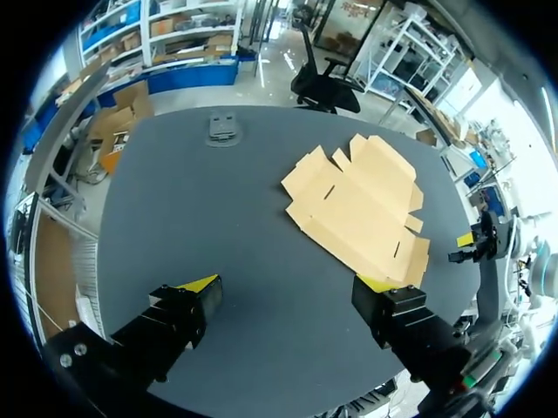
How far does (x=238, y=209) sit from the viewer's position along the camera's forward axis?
0.299 metres

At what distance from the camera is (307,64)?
1006 mm

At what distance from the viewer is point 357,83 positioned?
233.2 cm

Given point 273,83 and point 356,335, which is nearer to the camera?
point 356,335

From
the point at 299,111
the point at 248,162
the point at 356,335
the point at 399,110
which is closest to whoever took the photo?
the point at 356,335

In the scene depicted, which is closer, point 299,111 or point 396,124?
point 299,111

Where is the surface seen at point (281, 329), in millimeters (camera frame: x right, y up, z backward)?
(-9, -173, -238)

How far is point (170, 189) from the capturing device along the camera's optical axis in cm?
28.2

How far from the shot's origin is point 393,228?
1.191 ft

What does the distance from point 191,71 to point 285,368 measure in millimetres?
2314

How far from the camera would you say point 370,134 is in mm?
493

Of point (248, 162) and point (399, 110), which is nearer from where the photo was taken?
point (248, 162)

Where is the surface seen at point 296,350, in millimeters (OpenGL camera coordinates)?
(14, -210, -228)

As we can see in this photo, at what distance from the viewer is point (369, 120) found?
190.7cm

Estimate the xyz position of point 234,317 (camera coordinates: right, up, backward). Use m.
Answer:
(-0.076, -0.149, -0.231)

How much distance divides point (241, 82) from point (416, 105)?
6.091 ft

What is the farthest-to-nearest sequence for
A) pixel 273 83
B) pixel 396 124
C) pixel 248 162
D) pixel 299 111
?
1. pixel 396 124
2. pixel 273 83
3. pixel 299 111
4. pixel 248 162

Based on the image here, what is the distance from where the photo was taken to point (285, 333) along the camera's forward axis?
23.7 cm

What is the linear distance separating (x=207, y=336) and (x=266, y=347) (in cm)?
9.0

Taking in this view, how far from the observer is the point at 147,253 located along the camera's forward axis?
23.0 cm

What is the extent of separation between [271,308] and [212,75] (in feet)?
7.138

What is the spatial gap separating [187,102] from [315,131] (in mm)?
1703

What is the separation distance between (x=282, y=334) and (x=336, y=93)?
144.5cm
